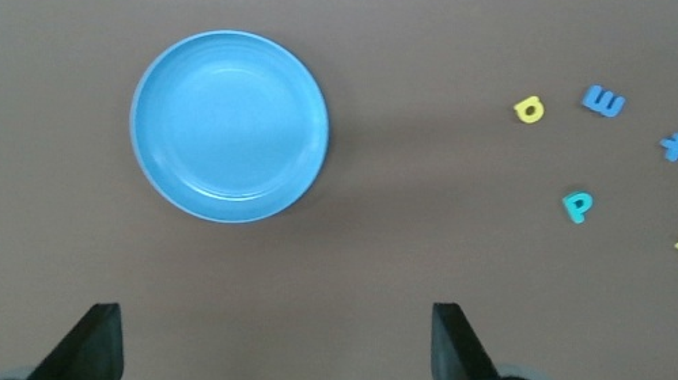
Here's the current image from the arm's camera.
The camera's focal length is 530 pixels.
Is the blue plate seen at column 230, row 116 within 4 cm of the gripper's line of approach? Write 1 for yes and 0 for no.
0
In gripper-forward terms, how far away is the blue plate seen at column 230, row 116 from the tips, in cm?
Around 38.3 cm forward.
